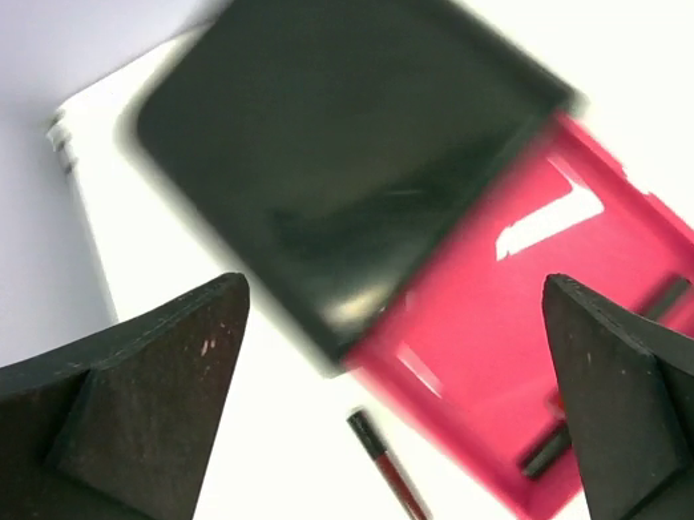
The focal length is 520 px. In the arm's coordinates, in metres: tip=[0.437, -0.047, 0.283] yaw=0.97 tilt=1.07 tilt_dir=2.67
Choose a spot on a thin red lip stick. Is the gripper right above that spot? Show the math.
Thin red lip stick: pixel (360, 423)
Spot straight below the gripper: (463, 299)
Gap right in the image ≈ -0.106 m
Gap up in the image ≈ -0.097 m
Image right, in the arm's axes = (cos(yaw), sin(yaw)) = (cos(0.97), sin(0.97)) = (0.565, 0.825)
Image up, in the arm's axes = (-sin(yaw), cos(yaw)) = (-0.825, 0.565)
Move = gap right × image right + gap up × image up = -0.106 × (0.565, 0.825) + (-0.097) × (-0.825, 0.565) = (0.020, -0.142) m
New position = tip + move = (0.437, -0.047) + (0.020, -0.142) = (0.457, -0.189) m
Distance to move = √(0.020² + (-0.142)²) = 0.143 m
Lined up (within 0.02 m)? 0.143 ≥ 0.02, so no
